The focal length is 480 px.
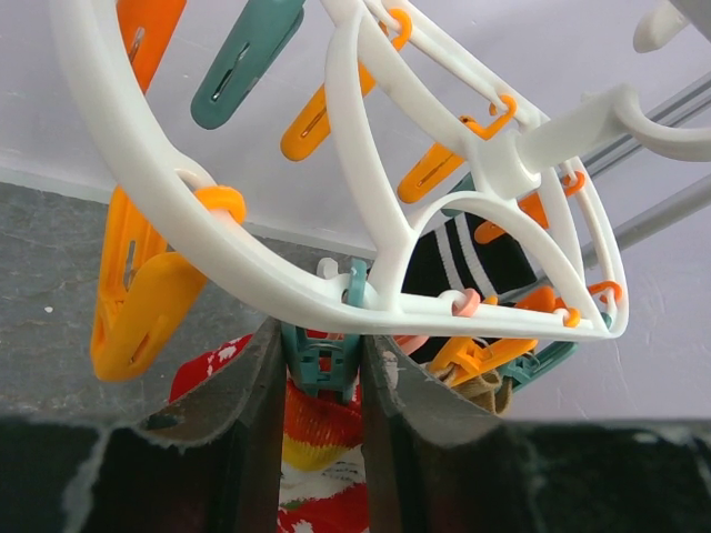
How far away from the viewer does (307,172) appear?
0.660 meters

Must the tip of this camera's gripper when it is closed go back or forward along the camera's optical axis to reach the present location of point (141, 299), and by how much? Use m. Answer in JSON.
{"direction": "back", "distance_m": 0.028}

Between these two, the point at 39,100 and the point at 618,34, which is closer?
the point at 39,100

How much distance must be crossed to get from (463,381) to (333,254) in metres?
0.564

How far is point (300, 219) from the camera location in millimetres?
748

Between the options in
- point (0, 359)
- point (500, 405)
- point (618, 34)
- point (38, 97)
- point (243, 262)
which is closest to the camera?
point (243, 262)

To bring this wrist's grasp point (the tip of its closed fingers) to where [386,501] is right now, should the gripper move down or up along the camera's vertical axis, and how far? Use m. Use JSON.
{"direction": "down", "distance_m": 0.022}

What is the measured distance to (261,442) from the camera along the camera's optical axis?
0.084 meters

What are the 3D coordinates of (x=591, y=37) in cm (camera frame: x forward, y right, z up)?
(56.0, 26.9, 26.2)

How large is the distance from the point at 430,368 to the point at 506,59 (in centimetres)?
45.1

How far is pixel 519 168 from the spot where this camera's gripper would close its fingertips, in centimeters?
9.1

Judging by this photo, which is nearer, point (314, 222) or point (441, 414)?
point (441, 414)

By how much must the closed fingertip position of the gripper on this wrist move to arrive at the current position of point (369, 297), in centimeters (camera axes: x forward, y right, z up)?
(-2.9, 1.3, 1.2)

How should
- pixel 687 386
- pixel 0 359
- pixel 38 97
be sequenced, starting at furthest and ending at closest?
pixel 687 386 > pixel 38 97 > pixel 0 359

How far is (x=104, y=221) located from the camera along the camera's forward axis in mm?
566

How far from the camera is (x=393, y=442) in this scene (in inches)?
2.83

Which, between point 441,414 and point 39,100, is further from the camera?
point 39,100

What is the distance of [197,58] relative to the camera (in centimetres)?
47.5

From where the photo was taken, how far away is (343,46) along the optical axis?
0.433ft

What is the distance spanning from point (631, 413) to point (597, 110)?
2.134ft

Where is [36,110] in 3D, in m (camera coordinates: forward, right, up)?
(0.481, -0.334, 0.163)

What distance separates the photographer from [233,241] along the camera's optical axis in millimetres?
95

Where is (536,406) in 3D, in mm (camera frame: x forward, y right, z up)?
(778, 286, -224)

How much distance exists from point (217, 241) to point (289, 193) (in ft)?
1.993

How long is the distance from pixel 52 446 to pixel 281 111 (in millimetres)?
563

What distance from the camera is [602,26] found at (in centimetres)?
54.9

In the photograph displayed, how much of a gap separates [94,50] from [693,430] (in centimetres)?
9.6
